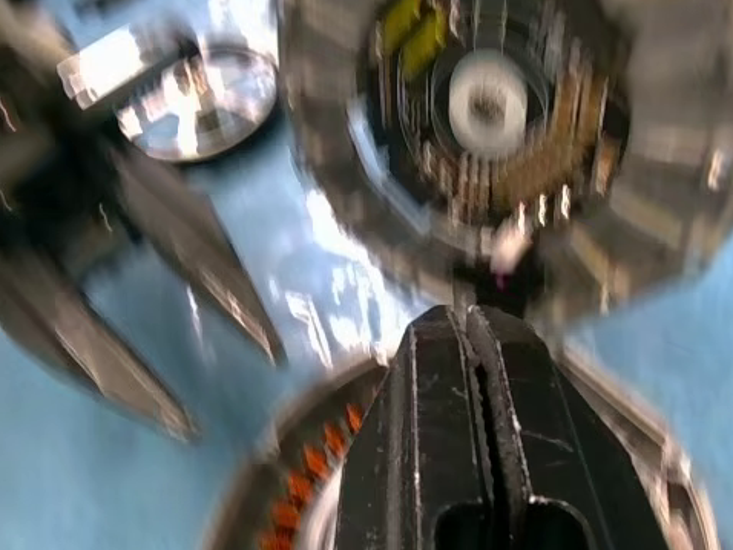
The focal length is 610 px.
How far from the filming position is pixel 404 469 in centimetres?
6.2

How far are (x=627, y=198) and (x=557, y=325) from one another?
3.0 cm

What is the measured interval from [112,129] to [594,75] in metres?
0.114

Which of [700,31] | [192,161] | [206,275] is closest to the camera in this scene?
[700,31]

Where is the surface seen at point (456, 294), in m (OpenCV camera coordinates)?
(0.019, 0.004, 0.130)

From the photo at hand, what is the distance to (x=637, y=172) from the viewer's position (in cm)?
9.9

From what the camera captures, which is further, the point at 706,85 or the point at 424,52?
the point at 424,52

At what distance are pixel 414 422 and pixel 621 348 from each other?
0.101 metres

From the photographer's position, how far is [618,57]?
3.66 inches

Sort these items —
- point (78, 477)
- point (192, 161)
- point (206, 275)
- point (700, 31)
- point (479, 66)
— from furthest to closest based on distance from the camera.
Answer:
point (192, 161)
point (78, 477)
point (206, 275)
point (479, 66)
point (700, 31)

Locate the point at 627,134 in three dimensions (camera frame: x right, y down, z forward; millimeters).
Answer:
(43, -23, 98)

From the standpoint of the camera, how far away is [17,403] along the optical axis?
207 mm

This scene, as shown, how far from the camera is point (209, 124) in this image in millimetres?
279

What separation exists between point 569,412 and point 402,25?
0.076m

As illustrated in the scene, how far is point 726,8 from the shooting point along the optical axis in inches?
3.14

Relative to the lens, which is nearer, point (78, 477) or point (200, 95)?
point (78, 477)

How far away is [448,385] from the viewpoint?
0.231 feet

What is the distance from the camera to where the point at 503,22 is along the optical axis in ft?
0.334

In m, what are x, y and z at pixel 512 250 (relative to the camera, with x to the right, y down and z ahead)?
(0.029, -0.005, 0.120)

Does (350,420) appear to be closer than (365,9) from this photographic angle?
No

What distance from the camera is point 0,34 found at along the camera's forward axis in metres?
0.136

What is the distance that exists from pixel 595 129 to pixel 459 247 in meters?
0.037

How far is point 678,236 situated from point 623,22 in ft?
0.117
